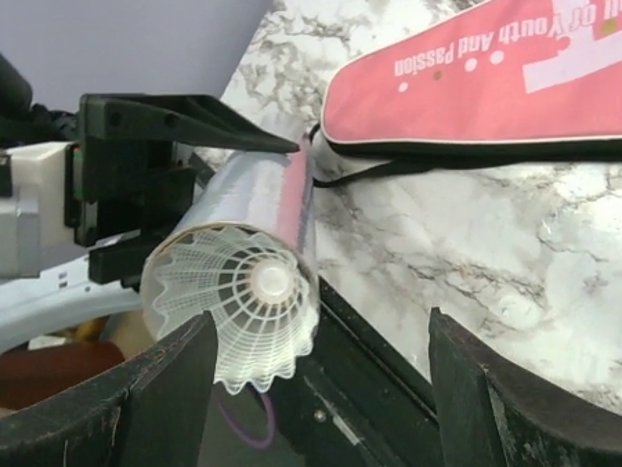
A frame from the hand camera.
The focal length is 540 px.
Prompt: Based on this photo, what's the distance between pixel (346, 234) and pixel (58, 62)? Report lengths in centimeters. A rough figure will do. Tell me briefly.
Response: Somewhere around 42 cm.

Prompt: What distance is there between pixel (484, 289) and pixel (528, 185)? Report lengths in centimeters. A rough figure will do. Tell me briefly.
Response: About 9 cm, straight-line.

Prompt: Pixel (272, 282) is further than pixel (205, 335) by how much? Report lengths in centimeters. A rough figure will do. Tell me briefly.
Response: Looks like 7 cm.

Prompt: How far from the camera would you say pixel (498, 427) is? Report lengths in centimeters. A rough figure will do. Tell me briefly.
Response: Maybe 8 cm.

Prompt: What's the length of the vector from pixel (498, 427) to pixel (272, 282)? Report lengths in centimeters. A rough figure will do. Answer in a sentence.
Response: My estimate is 14 cm.

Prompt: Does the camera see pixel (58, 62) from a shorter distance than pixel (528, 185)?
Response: No

